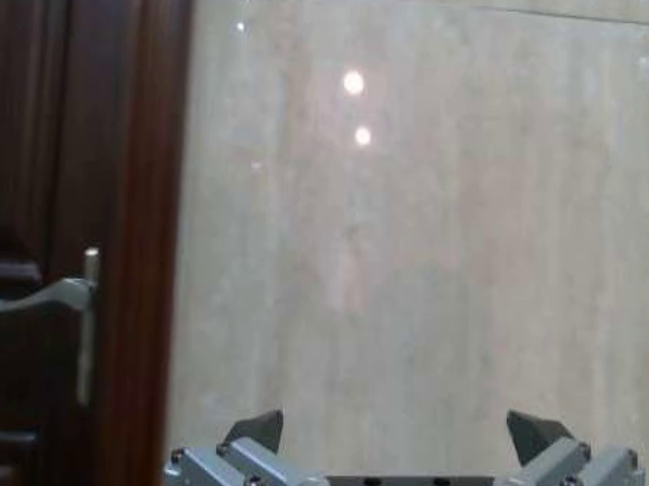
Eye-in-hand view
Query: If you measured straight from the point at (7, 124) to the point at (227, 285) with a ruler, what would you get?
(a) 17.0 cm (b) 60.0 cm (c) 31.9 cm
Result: (c) 31.9 cm
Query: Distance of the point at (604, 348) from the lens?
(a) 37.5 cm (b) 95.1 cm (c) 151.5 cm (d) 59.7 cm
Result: (a) 37.5 cm
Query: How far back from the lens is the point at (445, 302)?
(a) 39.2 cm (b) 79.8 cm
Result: (a) 39.2 cm
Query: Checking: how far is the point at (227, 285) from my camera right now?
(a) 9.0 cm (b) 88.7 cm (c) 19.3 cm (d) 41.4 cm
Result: (d) 41.4 cm
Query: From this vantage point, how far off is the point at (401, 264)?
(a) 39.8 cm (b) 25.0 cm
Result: (a) 39.8 cm
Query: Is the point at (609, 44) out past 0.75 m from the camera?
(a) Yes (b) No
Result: (b) No
